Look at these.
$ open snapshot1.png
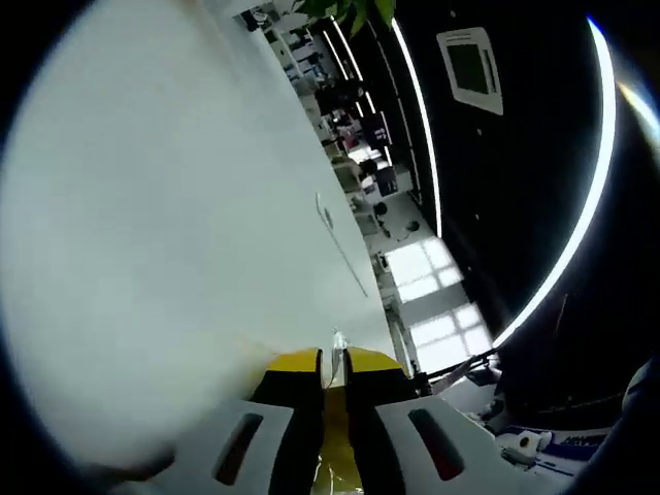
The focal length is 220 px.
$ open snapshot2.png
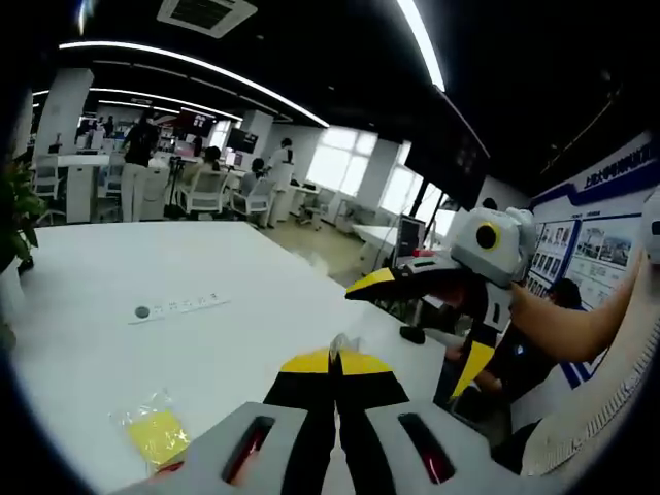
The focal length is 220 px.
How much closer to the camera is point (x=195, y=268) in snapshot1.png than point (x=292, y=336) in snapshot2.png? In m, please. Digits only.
0.42

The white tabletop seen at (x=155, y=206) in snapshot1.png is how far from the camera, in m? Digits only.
0.07

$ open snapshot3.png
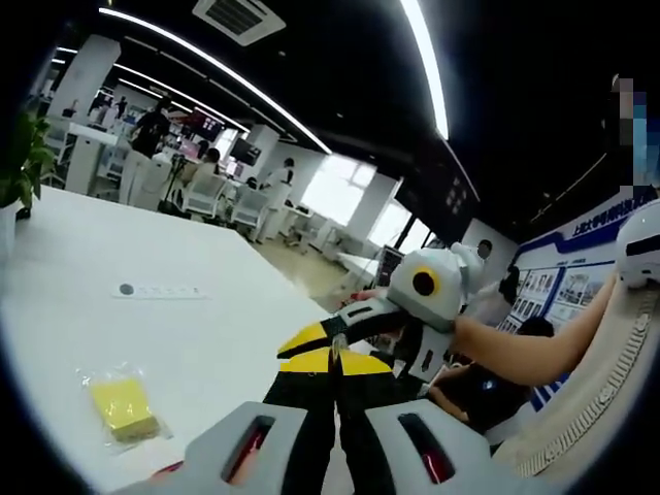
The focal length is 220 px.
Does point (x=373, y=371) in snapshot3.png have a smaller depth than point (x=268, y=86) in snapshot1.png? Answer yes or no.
yes

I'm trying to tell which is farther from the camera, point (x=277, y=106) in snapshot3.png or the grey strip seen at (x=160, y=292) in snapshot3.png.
point (x=277, y=106) in snapshot3.png

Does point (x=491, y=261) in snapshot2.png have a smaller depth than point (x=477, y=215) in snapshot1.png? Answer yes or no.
yes

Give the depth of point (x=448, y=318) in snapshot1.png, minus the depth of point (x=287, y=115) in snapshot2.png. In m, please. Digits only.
-1.04

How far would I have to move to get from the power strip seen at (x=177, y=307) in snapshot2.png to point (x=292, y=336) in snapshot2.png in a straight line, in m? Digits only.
0.30

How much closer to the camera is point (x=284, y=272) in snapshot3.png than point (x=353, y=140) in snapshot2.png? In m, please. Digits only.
1.96

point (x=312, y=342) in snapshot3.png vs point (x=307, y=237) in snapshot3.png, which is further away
point (x=307, y=237) in snapshot3.png

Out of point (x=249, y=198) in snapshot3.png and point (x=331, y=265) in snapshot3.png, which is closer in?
point (x=249, y=198) in snapshot3.png

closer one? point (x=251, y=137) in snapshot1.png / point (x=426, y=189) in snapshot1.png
point (x=251, y=137) in snapshot1.png

